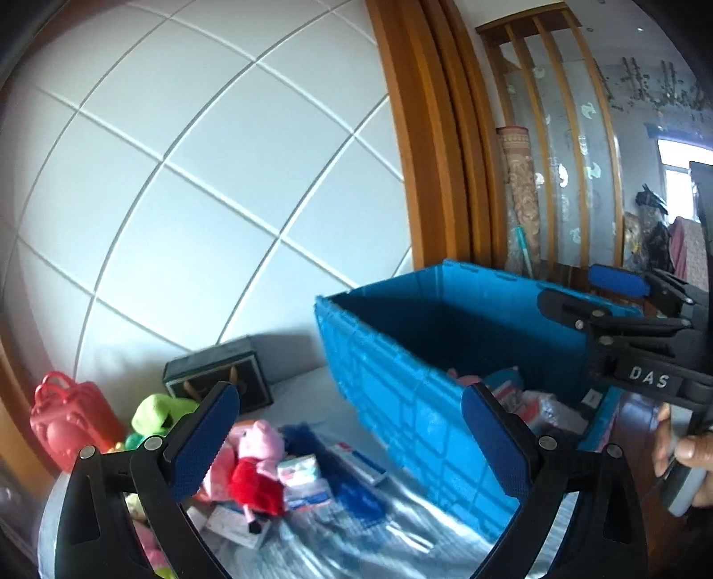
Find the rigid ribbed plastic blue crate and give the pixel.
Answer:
[415,401]

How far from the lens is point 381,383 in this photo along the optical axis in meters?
0.371

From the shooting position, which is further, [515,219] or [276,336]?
[515,219]

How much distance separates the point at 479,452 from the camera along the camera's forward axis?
210mm

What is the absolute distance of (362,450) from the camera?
540 millimetres

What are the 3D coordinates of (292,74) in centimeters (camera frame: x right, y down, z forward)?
(-18.8, -73.0, 63.1)

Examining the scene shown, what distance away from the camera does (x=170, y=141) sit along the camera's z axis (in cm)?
53.9

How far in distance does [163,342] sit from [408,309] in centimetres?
71.5

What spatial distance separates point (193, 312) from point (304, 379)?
0.399 meters

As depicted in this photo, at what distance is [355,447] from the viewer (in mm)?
555

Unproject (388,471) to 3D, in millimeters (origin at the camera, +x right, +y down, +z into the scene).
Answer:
(74, 333, 472)

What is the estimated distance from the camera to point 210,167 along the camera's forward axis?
62.0cm

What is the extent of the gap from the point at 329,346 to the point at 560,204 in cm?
148.0

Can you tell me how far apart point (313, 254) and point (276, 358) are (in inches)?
13.96

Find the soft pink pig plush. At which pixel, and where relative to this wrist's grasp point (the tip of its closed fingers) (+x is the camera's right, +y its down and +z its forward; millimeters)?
[259, 463], offset (-169, 258, 294)

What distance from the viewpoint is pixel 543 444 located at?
2.49 inches

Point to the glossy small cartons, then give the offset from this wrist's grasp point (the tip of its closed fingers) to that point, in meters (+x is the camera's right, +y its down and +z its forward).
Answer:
(303, 483), offset (-0.086, 0.292, 0.287)

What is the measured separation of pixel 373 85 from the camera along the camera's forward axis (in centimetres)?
75.8

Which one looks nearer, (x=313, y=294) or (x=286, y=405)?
(x=286, y=405)

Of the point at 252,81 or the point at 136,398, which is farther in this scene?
the point at 136,398
